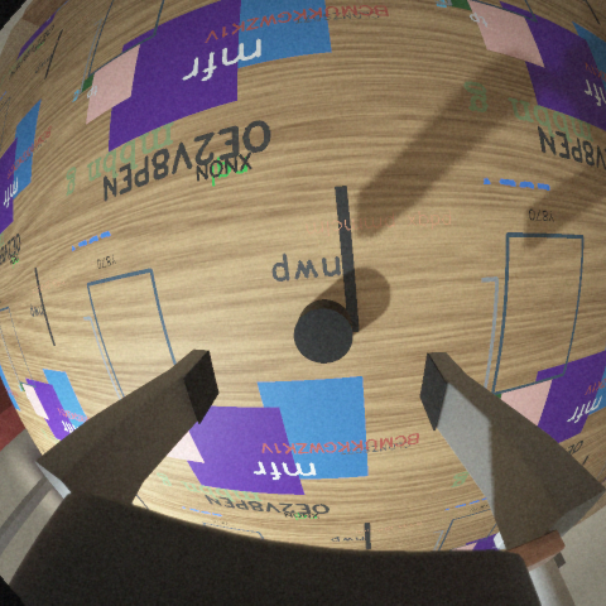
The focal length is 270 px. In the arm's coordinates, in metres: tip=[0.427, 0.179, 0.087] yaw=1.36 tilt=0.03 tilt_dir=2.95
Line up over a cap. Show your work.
Cap: pixel (323, 331)
Going straight down, the gripper lands at: (321, 337)
Offset right in the image ≈ 0.001 m
Offset up in the image ≈ 0.003 m
Image right, in the arm's axes = (cos(yaw), sin(yaw)) = (cos(1.36), sin(1.36)) = (0.209, 0.978)
Image up, in the arm's axes = (-sin(yaw), cos(yaw)) = (-0.978, 0.209)
Move = offset right · image right + offset up · image up = 0.001 · (0.209, 0.978) + 0.003 · (-0.978, 0.209) = (-0.003, 0.002) m
New position = tip + move = (0.427, 0.179) + (-0.003, 0.002) = (0.424, 0.181) m
Distance to move = √((-0.003)² + 0.002²) = 0.004 m
Lined up to begin with (within 0.02 m)? 0.004 < 0.02, so yes
